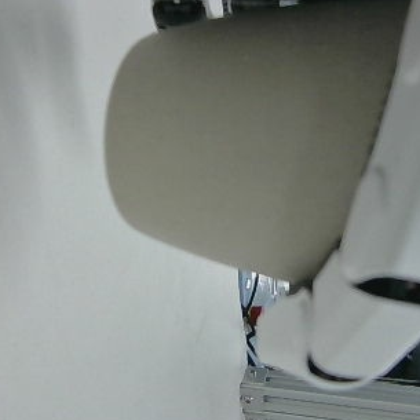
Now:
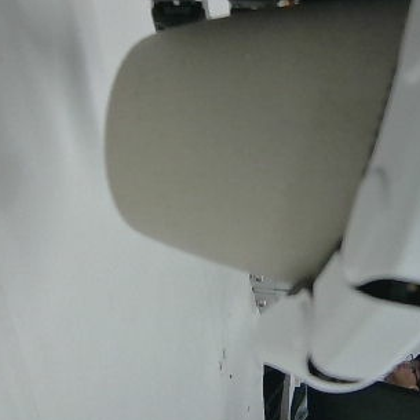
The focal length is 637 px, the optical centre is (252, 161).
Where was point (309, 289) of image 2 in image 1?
on the gripper
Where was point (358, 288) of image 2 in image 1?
on the gripper
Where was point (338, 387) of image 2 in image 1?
on the gripper
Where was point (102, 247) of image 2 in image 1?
out of view
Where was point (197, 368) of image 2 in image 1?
out of view
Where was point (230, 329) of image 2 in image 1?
out of view
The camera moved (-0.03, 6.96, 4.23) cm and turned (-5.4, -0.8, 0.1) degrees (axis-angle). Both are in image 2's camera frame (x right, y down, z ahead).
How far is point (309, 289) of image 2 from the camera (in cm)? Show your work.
In image 1: it moves with the camera, so can't triangulate
Estimated depth ≈ 11.4 cm
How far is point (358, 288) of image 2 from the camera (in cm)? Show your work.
In image 1: it moves with the camera, so can't triangulate
Estimated depth ≈ 9.1 cm
